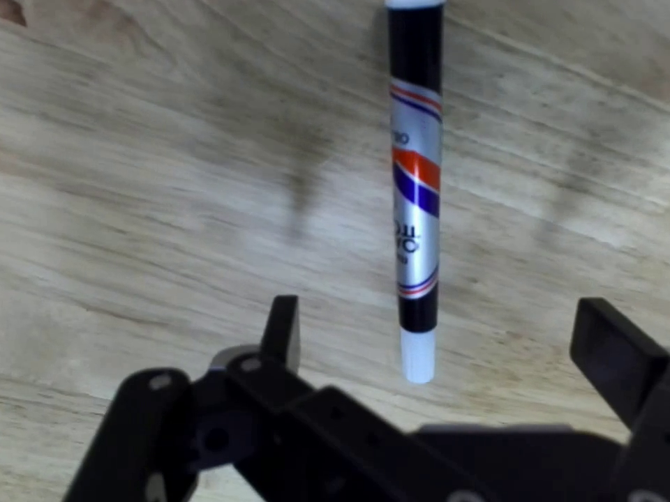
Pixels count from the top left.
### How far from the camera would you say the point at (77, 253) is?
Looks like 19.6 cm.

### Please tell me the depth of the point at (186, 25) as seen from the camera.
About 15.3 cm.

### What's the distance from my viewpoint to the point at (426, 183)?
Estimated at 16.0 cm.

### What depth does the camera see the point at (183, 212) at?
I'd estimate 18.6 cm.

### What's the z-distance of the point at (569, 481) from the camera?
Estimated at 8.3 cm.

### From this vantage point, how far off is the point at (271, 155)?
17.4 cm or so.

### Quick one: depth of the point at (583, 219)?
18.6 cm, roughly.

